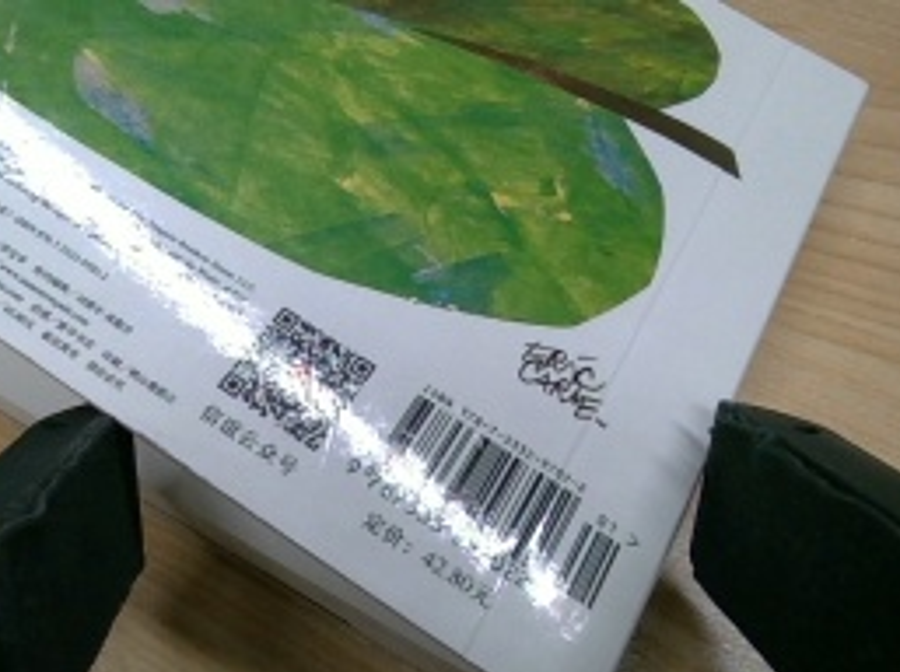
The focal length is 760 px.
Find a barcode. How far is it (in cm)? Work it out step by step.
Pixel: (516, 498)
Opposite edges: (393, 428), (605, 577)
Size in the image = √((605 - 393)² + (577 - 428)²) = 259 px
Real size ≈ 3.2 cm
Distance from the camera = focal length · real size / size in the image = 760 · 3.2 / 259 = 9.4 cm
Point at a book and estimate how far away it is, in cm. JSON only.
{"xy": [383, 236], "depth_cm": 11.1}
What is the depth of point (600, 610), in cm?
9.2
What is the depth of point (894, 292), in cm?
12.9
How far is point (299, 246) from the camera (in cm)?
10.9
